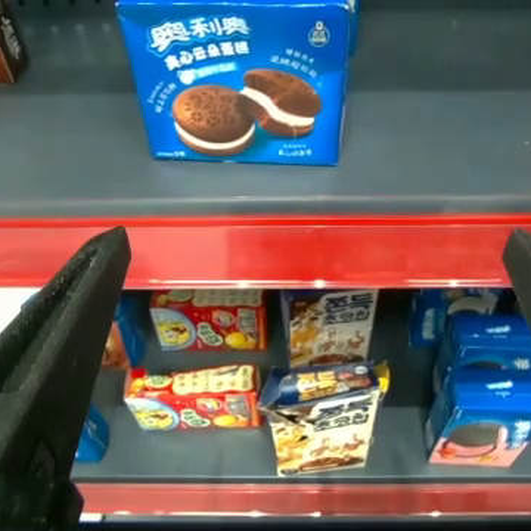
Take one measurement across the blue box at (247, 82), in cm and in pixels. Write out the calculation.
Actual size ≈ 10.8 cm
Edge pixels: (136, 82), (345, 82)
Size in pixels = 345 − 136 = 209 px
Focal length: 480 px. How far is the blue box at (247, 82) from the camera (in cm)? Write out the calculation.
Distance = focal length × actual size / size in pixels = 480 × 10.8 / 209 = 24.8 cm
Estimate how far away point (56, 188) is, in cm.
26.4
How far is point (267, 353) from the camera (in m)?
0.66
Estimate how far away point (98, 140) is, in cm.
29.8
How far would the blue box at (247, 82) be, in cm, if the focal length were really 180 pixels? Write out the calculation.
Distance = focal length × actual size / size in pixels = 180 × 10.8 / 209 = 9.3 cm
